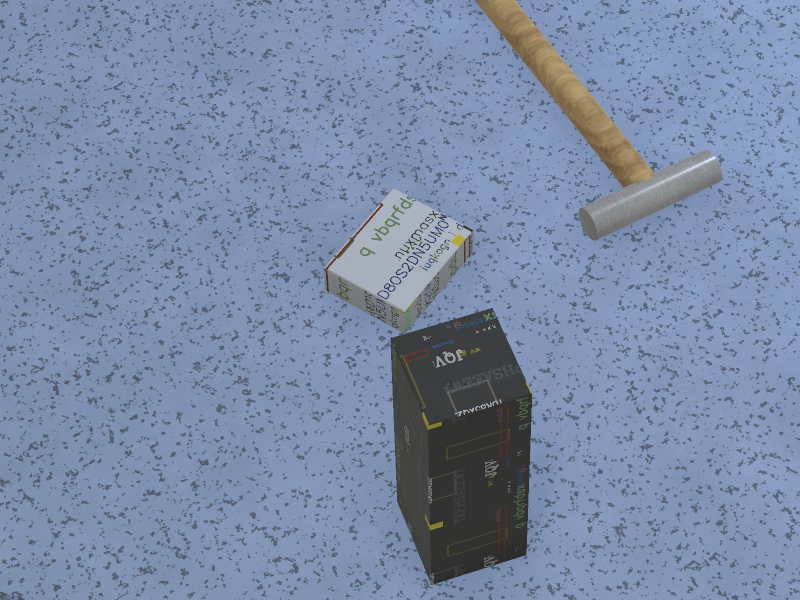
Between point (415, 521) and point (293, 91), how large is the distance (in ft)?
1.40

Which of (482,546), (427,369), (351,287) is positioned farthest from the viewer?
(351,287)

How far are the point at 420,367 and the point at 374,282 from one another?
25.9 centimetres

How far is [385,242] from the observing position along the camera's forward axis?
1913 millimetres

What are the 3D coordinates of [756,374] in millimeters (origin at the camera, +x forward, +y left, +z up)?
(1872, -256, -53)

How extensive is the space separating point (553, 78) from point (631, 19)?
107 mm

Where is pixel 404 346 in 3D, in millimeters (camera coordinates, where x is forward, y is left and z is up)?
(1651, -3, -29)

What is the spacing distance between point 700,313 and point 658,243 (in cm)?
7.0

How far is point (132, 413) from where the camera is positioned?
186.4 cm

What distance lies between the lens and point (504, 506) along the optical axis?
172.5 cm

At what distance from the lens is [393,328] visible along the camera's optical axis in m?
1.90

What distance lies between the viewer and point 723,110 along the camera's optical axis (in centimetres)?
201.8

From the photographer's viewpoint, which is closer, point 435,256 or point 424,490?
point 424,490

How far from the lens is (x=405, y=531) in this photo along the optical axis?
180.1 centimetres

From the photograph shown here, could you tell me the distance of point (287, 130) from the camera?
2.02m

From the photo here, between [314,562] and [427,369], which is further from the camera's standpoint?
[314,562]

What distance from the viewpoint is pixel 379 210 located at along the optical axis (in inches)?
76.01
